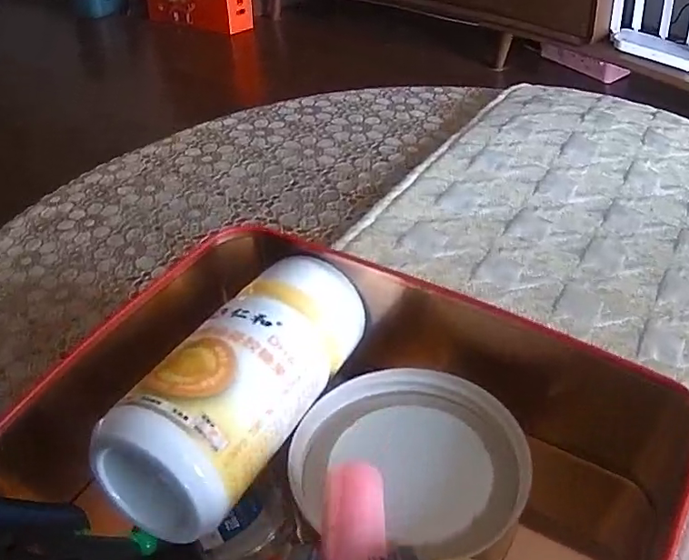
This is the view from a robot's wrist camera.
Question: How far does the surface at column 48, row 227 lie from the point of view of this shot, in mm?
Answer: 388 millimeters

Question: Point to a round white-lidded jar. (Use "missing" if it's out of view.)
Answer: column 415, row 456

